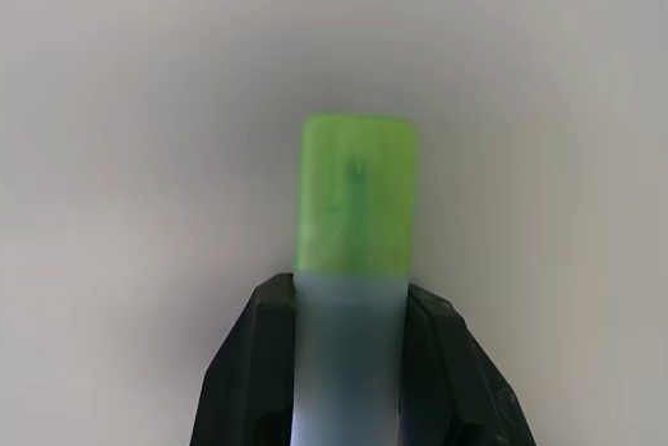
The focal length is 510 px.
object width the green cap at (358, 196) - 2.5 cm
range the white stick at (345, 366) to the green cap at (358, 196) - 3.7 cm
